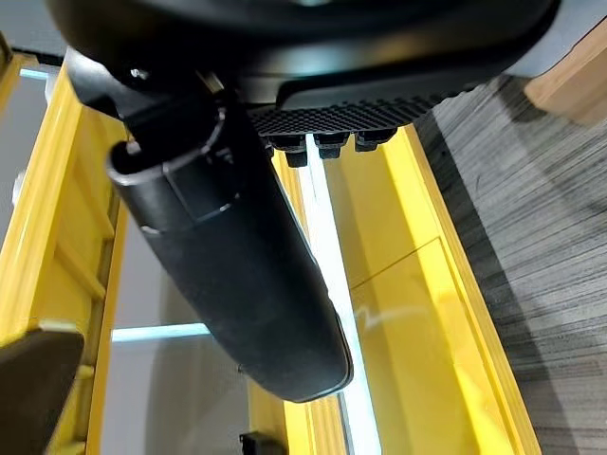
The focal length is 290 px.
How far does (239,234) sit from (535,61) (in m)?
0.593

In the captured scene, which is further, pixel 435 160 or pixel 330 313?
pixel 435 160

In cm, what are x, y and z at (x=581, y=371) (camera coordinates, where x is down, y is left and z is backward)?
(27.0, -54.7, -55.1)

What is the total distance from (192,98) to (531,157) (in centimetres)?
80.6

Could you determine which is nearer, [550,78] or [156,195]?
[156,195]

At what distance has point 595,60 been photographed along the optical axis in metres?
0.410

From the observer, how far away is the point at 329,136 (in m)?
0.147

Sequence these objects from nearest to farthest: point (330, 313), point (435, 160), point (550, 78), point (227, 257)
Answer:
point (227, 257) → point (330, 313) → point (550, 78) → point (435, 160)

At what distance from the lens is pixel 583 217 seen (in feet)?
1.802

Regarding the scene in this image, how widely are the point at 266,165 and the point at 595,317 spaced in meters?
0.745

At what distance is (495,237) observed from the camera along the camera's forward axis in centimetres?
71.1

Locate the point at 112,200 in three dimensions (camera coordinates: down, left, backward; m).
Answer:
(-0.072, 0.405, -0.610)

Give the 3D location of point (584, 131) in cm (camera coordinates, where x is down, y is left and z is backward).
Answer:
(-19.8, -54.5, -54.8)

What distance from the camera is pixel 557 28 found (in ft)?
1.298

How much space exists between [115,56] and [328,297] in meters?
0.084

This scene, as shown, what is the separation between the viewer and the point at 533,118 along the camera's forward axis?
63.8 centimetres

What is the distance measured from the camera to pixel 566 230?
576 mm

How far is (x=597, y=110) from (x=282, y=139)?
65.5 cm

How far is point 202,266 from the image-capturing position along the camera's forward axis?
0.235ft

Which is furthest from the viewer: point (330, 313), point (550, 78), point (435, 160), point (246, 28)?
point (435, 160)

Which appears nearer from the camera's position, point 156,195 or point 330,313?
point 156,195

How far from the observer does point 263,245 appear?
73mm

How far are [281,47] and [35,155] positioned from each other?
56.6cm
